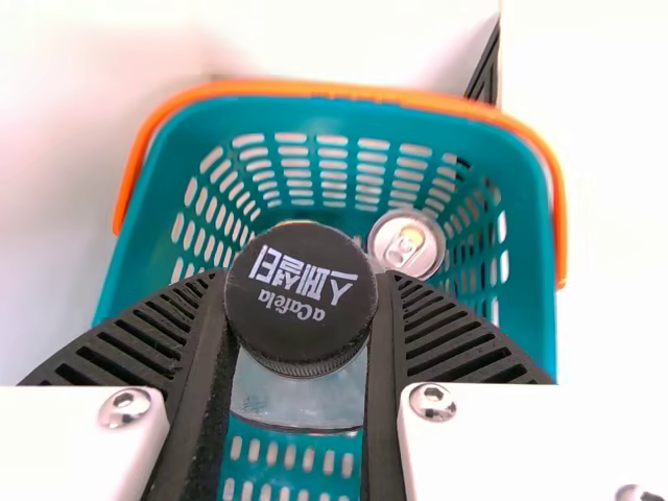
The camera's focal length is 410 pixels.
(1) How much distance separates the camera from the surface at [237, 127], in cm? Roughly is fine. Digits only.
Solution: 31
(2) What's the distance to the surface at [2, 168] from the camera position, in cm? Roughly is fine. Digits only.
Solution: 27
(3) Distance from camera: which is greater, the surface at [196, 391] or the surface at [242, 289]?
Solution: surface at [242, 289]
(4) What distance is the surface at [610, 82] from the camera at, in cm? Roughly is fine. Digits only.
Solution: 34
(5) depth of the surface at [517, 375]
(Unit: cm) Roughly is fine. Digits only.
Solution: 8
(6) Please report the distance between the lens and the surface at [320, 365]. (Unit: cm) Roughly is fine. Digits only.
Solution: 10
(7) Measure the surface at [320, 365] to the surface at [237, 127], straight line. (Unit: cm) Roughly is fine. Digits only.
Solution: 25
